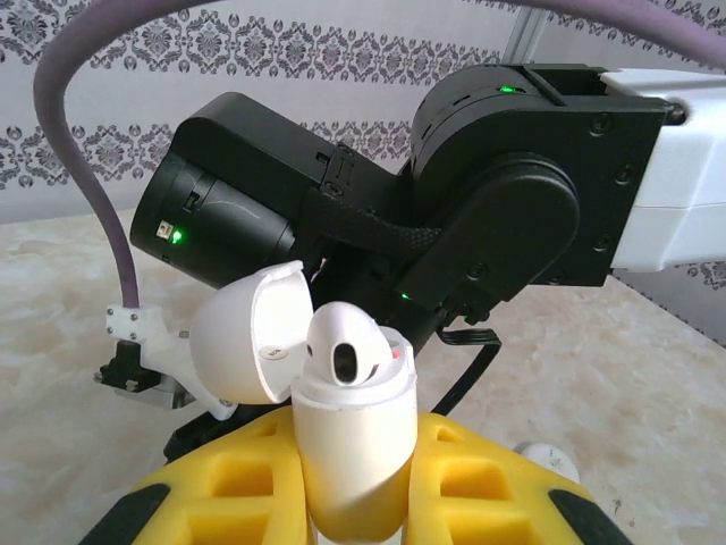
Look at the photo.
the charging case at 352,443 vs point 554,61, which is further away point 554,61
Which is closer to where the photo was taken from, the seated earbud at 346,346 or point 176,362? the seated earbud at 346,346
Does point 639,502 fall at a range of less than 20 centimetres from the camera? Yes or no? no
Say how far point 554,61 is from the charging case at 352,443. I need it in centimeters. A rough figure will do. Spell it out. ninety-one centimetres
Tell me the distance from the camera to point 525,399. I need it in centimeters. A rough figure will do. Spell it out. forty-six centimetres
Less than 20 centimetres from the camera: is that where point 472,128 is? Yes or no? yes
